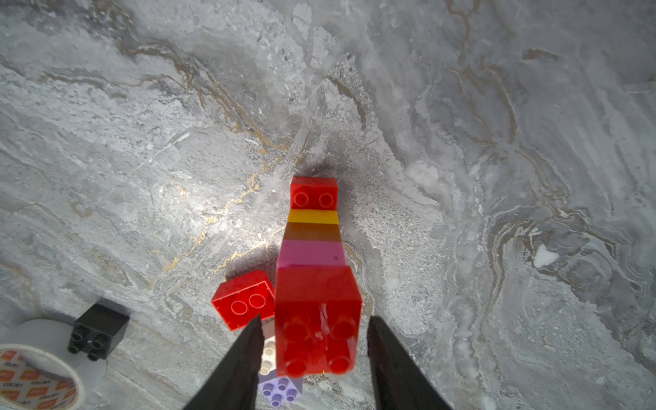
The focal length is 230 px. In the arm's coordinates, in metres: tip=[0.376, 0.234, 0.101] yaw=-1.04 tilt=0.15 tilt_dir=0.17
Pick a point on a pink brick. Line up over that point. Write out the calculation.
Pink brick: at (299, 252)
Spot straight below the gripper: (319, 331)
Offset right in the image: about -0.009 m
Offset up in the image: about 0.023 m
Image right, in the arm's axes = (cos(yaw), sin(yaw)) = (cos(-1.04), sin(-1.04)) = (0.506, -0.862)
Image up, in the arm's axes = (-sin(yaw), cos(yaw)) = (0.862, 0.506)
Move = offset right * image right + offset up * image up = -0.009 * (0.506, -0.862) + 0.023 * (0.862, 0.506) = (0.015, 0.019) m
New position = tip + move = (0.376, 0.234) + (0.015, 0.019) = (0.391, 0.253) m
Distance to move = sqrt(0.015^2 + 0.019^2) = 0.024 m
Lined up already (within 0.02 m)? 0.024 >= 0.02, so no
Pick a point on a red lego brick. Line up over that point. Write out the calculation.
Red lego brick: at (313, 192)
Spot straight below the gripper: (319, 331)
Offset right in the image: about -0.001 m
Offset up in the image: about 0.036 m
Image right, in the arm's axes = (cos(yaw), sin(yaw)) = (cos(-1.04), sin(-1.04)) = (0.506, -0.862)
Image up, in the arm's axes = (-sin(yaw), cos(yaw)) = (0.862, 0.506)
Move = offset right * image right + offset up * image up = -0.001 * (0.506, -0.862) + 0.036 * (0.862, 0.506) = (0.031, 0.019) m
New position = tip + move = (0.376, 0.234) + (0.031, 0.019) = (0.407, 0.253) m
Distance to move = sqrt(0.031^2 + 0.019^2) = 0.036 m
Lined up already (within 0.02 m)? 0.036 >= 0.02, so no
